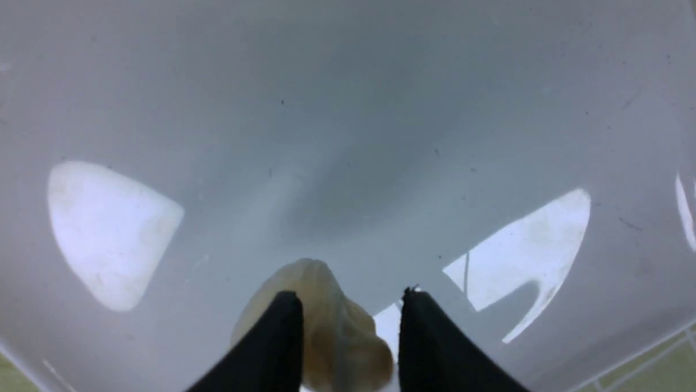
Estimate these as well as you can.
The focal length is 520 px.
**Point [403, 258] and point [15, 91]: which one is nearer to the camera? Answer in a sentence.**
Out of point [403, 258] and point [15, 91], closest to the camera is point [15, 91].

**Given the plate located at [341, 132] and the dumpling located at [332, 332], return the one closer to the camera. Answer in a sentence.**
In this photo, of the plate located at [341, 132] and the dumpling located at [332, 332], the one closer to the camera is the dumpling.

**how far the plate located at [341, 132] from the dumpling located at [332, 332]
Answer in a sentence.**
The distance of the plate located at [341, 132] from the dumpling located at [332, 332] is about 75 mm.

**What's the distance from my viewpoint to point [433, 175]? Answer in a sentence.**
Along the camera's viewing axis, point [433, 175] is 178 mm out.

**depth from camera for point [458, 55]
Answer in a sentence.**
The camera sees point [458, 55] at a depth of 166 mm.

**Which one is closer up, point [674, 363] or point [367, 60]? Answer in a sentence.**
Of point [674, 363] and point [367, 60], the lower depth value goes to point [367, 60].

